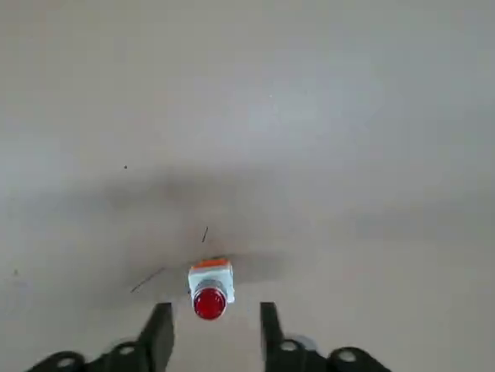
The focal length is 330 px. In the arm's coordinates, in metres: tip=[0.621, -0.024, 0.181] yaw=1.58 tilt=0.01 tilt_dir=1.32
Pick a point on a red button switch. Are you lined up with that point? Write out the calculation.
Red button switch: pixel (210, 290)
Going straight down, the gripper lands at: (226, 234)
Error right in the image ≈ -0.010 m
Error up in the image ≈ -0.028 m
Image right, in the arm's axes = (cos(yaw), sin(yaw)) = (cos(1.58), sin(1.58)) = (-0.009, 1.000)
Image up, in the arm's axes = (-sin(yaw), cos(yaw)) = (-1.000, -0.009)
Move = error right × image right + error up × image up = -0.010 × (-0.009, 1.000) + (-0.028) × (-1.000, -0.009) = (0.028, -0.010) m
Goal = tip + move = (0.621, -0.024) + (0.028, -0.010) = (0.649, -0.034) m
Length of the move = √(0.028² + (-0.010)²) = 0.030 m
Lined up (within 0.02 m)? 0.030 ≥ 0.02, so no
